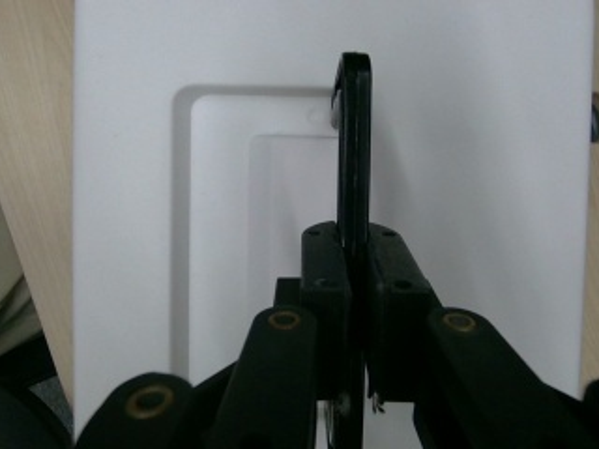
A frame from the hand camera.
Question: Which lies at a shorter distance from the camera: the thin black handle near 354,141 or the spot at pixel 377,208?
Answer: The thin black handle near 354,141.

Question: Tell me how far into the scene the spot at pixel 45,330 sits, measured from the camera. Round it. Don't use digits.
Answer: Twelve inches.

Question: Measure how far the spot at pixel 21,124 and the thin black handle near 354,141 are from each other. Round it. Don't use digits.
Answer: Thirteen inches.

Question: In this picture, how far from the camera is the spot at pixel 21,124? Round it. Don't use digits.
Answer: Twelve inches.

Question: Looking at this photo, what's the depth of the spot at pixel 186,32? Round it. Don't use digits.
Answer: Seven inches.

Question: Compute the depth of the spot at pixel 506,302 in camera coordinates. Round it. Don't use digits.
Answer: Seven inches.

